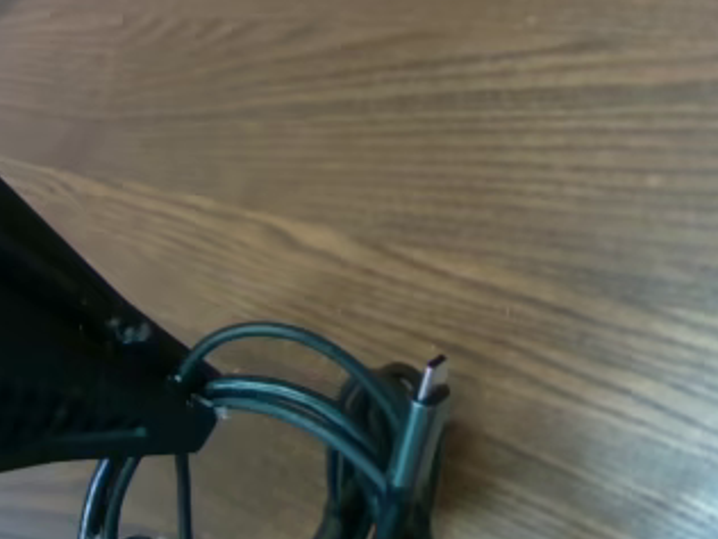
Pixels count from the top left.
At what distance from the camera does the spot at (10,444) appear? No need to be exact.
=> 18 cm.
how far between the spot at (48,262) and the spot at (196,89)
No need to be exact.
=> 34 cm.
Is it the case that the spot at (255,362) is closer to the camera than the spot at (48,262)? (yes/no)
=> No.
In this picture, how far from the camera is the spot at (12,451)? No need to be exact.
=> 18 cm.
depth of the spot at (537,92)
No need to be exact.
=> 35 cm.
From the spot at (255,362), how far is the spot at (12,451)? No need to be exact.
=> 21 cm.
Identify whichever of the spot at (464,515) and the spot at (196,89) lies farther from the camera.
=> The spot at (196,89).
